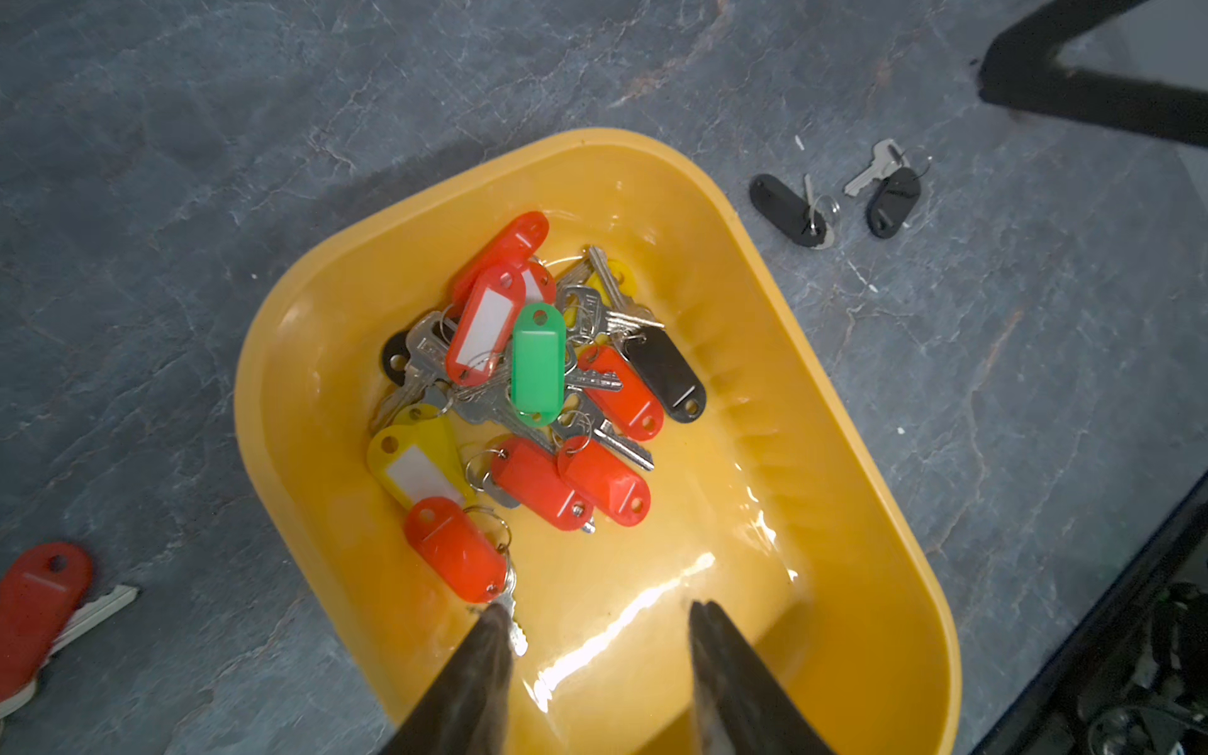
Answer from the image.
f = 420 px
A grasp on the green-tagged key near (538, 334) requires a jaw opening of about 22 millimeters.
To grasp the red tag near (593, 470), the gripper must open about 21 millimeters.
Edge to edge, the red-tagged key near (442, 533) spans 22 millimeters.
